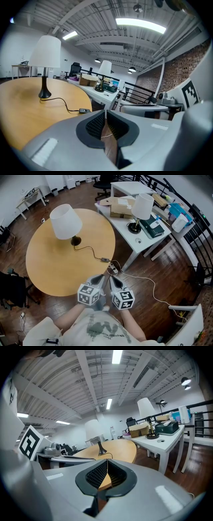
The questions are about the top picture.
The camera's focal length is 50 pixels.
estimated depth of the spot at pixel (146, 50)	184.5cm
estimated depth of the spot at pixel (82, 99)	37.0cm
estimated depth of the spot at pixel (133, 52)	204.0cm
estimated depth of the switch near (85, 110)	23.6cm
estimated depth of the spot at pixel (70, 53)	286.1cm
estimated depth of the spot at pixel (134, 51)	225.0cm
